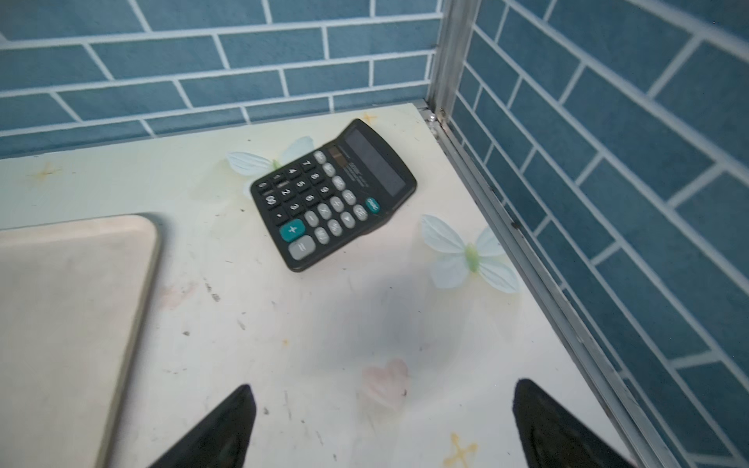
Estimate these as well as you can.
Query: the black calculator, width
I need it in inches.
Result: 5.8 inches
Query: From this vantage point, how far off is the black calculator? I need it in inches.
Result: 10.7 inches
